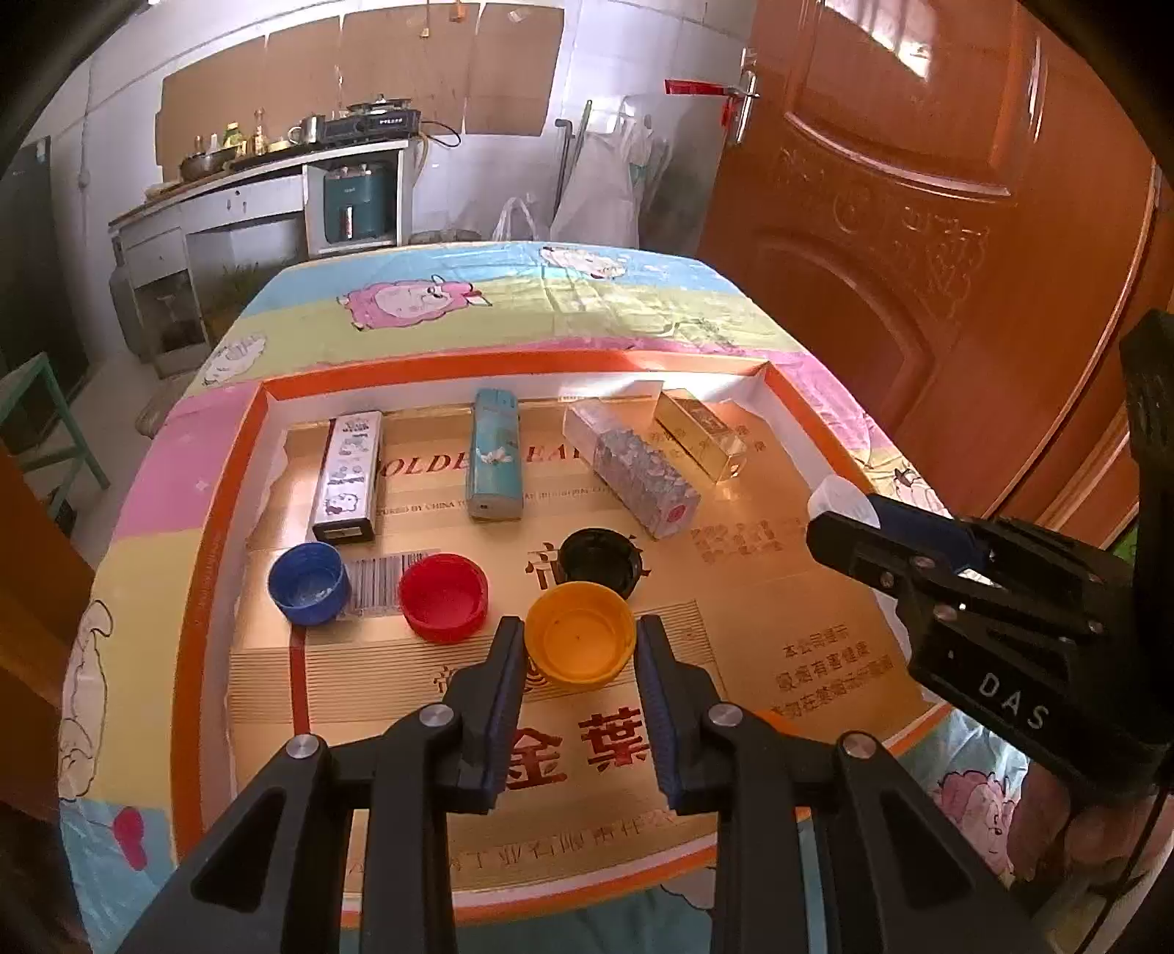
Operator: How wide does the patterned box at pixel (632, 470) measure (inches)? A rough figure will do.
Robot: 1 in
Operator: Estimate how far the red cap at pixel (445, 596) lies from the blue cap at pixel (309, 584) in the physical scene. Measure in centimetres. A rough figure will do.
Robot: 5 cm
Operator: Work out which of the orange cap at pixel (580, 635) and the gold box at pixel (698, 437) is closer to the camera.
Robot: the orange cap
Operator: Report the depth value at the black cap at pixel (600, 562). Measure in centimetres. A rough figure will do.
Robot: 16 cm
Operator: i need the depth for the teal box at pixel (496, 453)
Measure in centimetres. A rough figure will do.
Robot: 19 cm
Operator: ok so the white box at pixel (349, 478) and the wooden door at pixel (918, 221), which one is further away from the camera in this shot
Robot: the wooden door
